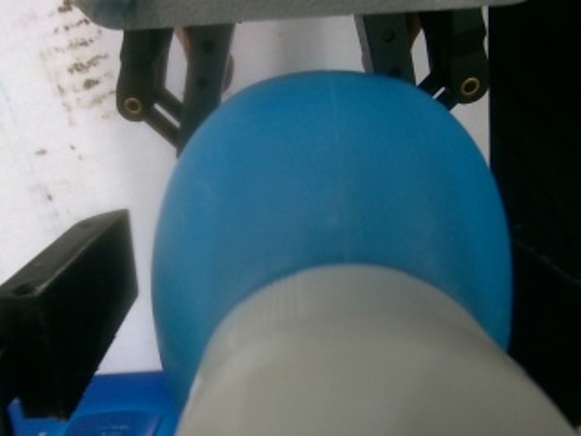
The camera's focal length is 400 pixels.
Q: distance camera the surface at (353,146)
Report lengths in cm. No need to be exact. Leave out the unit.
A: 7
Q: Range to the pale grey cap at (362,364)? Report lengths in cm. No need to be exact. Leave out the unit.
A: 5
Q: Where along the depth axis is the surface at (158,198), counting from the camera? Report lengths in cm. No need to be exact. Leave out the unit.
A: 26
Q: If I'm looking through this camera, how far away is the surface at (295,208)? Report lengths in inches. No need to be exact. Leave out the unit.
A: 3
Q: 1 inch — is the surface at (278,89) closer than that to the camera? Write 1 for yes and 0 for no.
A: 0
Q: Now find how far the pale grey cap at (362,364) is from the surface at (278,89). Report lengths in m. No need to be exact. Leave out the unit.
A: 0.05
